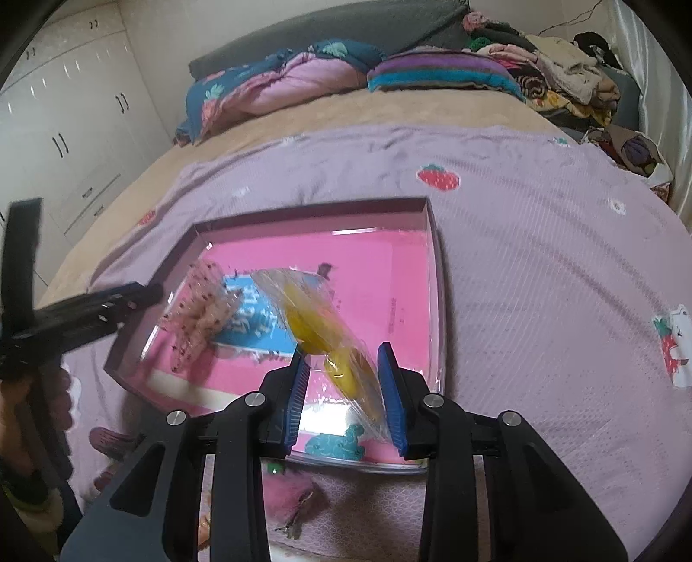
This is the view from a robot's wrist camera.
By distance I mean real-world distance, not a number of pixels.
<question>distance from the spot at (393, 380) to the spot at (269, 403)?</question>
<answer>It comes to 4.3cm.</answer>
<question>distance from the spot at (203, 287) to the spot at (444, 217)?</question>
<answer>It comes to 24.8cm.</answer>
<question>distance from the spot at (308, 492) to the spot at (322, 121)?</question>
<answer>It comes to 78.1cm.</answer>
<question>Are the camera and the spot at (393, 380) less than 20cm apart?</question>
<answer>yes</answer>
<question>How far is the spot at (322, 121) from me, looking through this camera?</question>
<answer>Its depth is about 64.4cm.</answer>
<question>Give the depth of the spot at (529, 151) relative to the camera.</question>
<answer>It's roughly 32.9cm from the lens.</answer>
